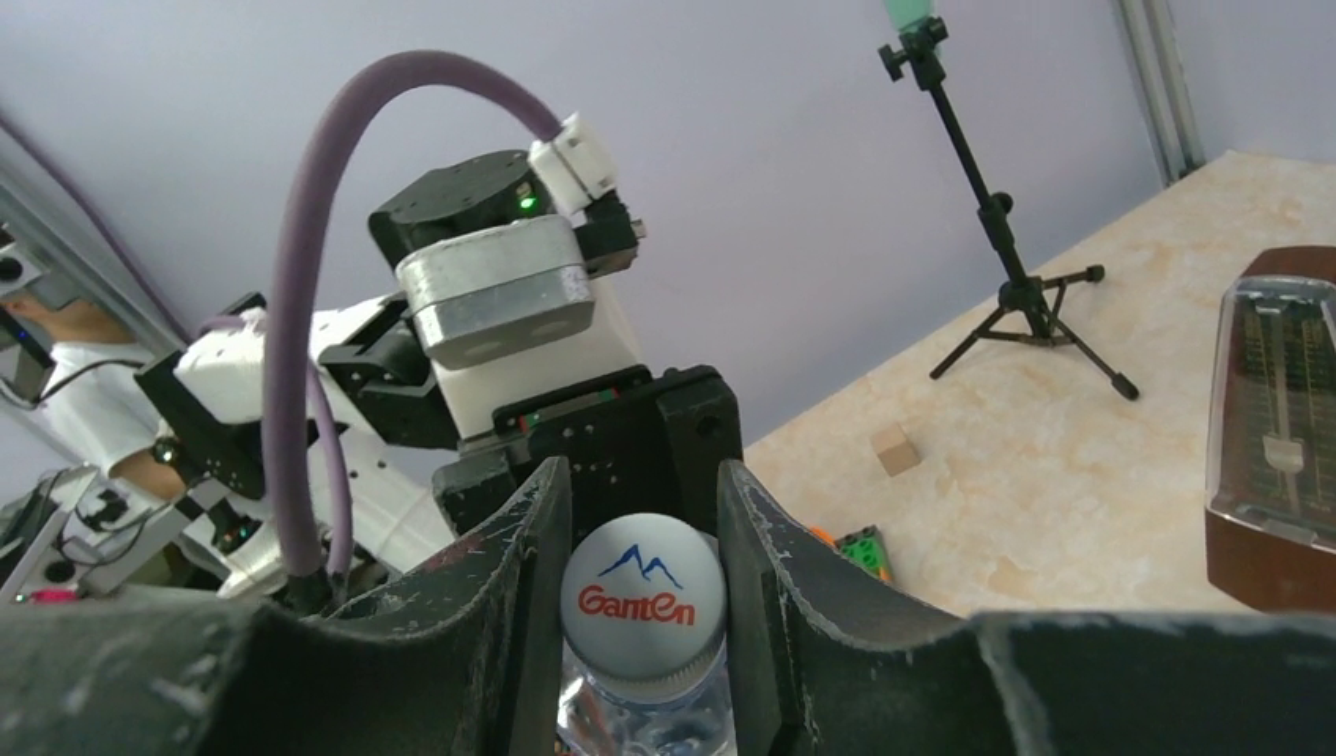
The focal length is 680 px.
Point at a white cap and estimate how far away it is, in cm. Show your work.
Location: (642, 581)
Endpoints: (643, 514), (643, 701)
Span in the image = 701 - 514 = 187 px
Actual span ≈ 3.1 cm
Depth = focal length * actual span / span in the image = 680 * 3.1 / 187 = 11.3 cm
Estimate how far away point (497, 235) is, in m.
0.16
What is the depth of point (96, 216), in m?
0.66
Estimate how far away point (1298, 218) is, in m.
0.58
